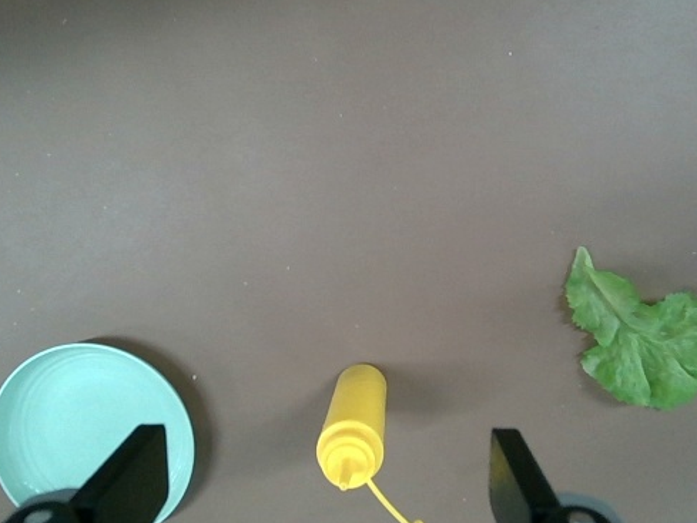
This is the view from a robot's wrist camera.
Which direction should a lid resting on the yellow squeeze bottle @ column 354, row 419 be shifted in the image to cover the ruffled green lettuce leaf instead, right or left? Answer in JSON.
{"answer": "right"}
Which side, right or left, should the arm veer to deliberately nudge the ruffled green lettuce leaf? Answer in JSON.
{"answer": "right"}
